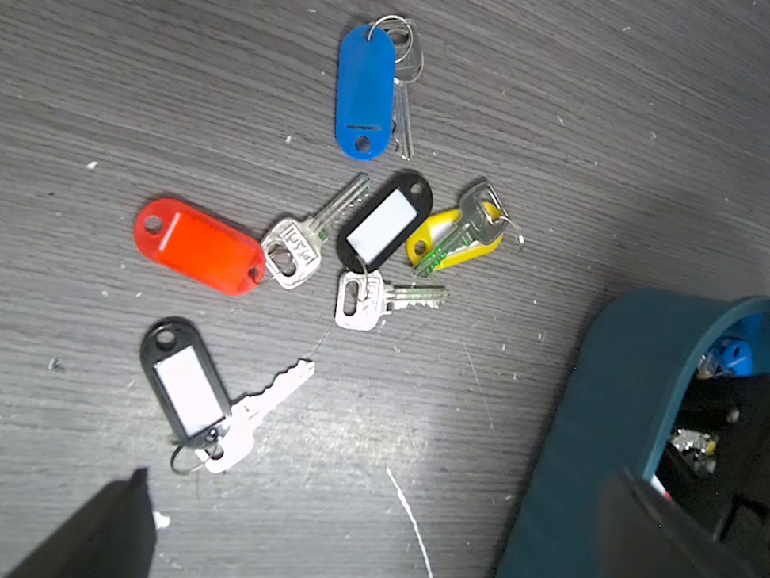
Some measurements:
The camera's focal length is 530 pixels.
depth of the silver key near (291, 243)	21.0 centimetres
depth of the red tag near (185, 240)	19.3 centimetres
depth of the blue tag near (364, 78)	20.7 centimetres
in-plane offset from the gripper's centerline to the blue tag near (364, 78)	0.1 centimetres to the right and 3.8 centimetres up
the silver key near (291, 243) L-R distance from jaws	2.8 centimetres to the left
